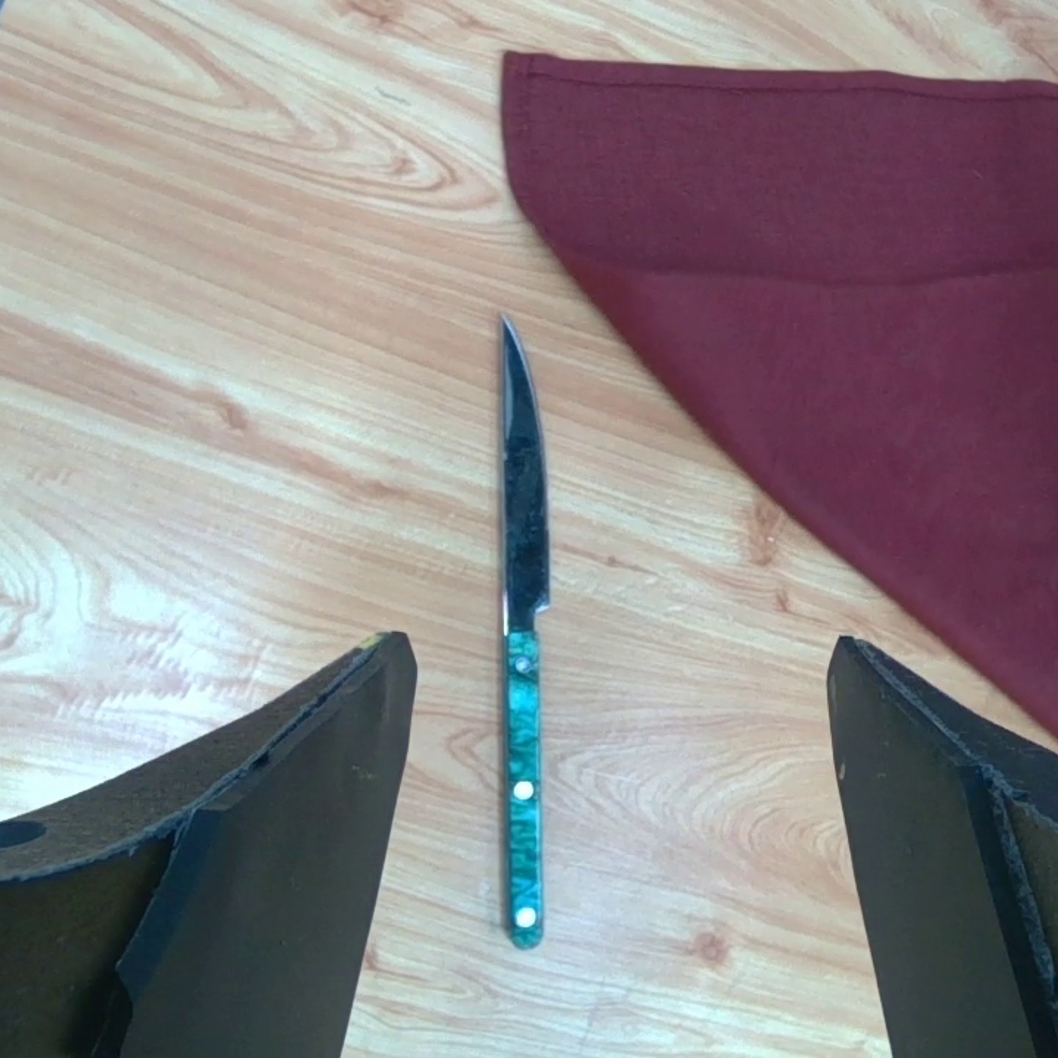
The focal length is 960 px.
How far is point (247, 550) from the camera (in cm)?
33.4
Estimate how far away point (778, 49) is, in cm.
41.8
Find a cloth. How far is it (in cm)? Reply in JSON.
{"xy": [947, 281], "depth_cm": 43.5}
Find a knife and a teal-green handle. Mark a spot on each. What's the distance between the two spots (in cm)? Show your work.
Knife: at (523, 450), depth: about 36.7 cm
Teal-green handle: at (523, 641), depth: about 35.6 cm
Gap across the image: about 7.2 cm
Depth gap = 36.7 - 35.6 = 1.1 cm
Distance = sqrt(gap across the image^2 + depth gap^2) = sqrt(7.2^2 + 1.1^2) = 7.3 cm
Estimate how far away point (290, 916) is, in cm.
9.5
